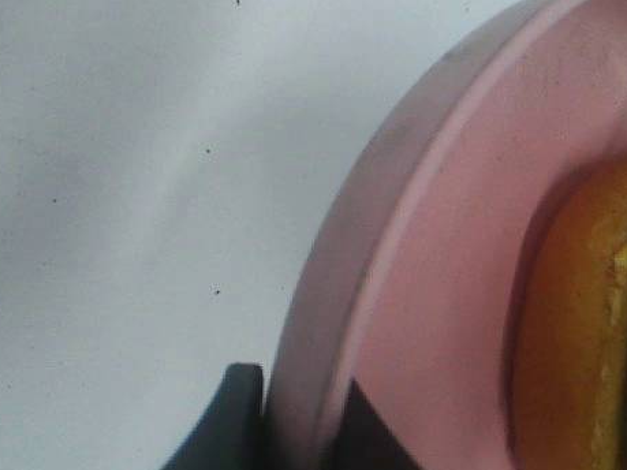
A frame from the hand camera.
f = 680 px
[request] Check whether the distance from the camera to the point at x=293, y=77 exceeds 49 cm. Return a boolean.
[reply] False
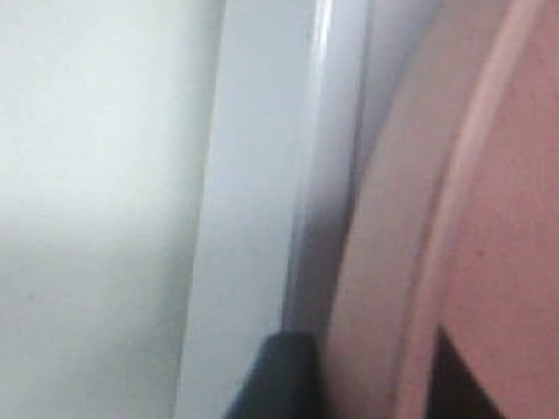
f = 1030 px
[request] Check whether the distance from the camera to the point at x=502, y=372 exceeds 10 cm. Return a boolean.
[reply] True
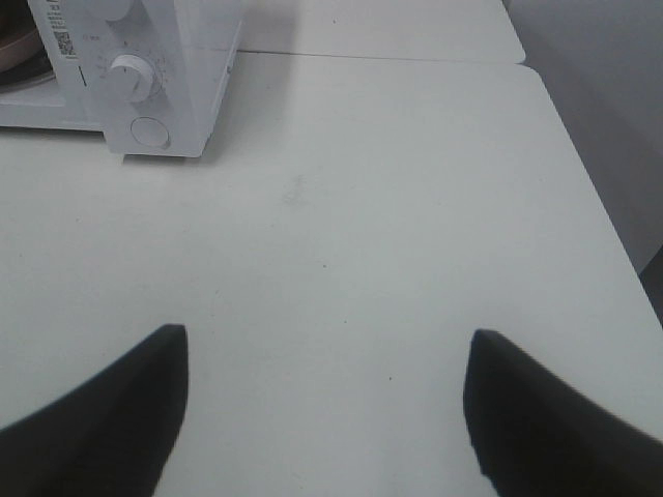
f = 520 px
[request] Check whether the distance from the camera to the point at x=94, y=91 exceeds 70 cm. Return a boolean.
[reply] False
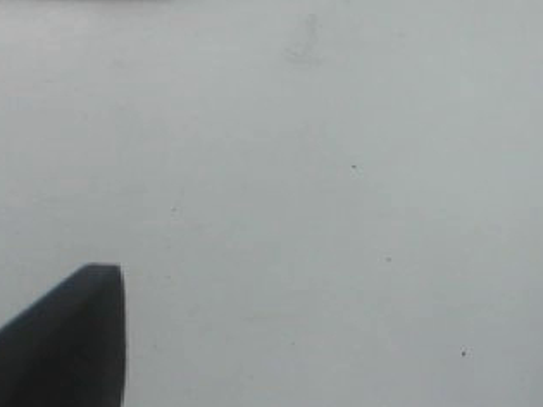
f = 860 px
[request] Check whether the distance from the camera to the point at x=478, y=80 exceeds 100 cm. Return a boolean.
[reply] False
